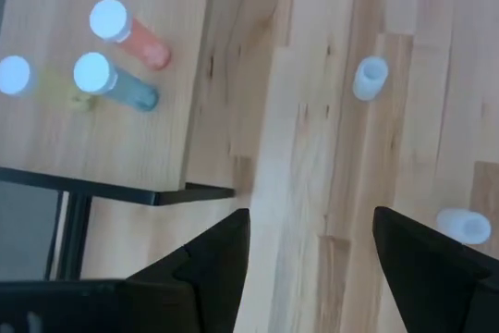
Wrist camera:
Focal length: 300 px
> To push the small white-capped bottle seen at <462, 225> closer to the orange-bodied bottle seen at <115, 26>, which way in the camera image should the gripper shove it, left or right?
left
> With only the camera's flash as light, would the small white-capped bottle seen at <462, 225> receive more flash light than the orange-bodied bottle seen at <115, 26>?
no
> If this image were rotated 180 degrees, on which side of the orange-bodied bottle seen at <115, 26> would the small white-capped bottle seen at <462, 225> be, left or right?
left
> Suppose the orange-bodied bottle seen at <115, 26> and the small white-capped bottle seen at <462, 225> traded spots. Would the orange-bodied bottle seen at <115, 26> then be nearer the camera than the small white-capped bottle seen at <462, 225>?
no
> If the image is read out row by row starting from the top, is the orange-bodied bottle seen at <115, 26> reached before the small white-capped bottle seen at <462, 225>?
yes
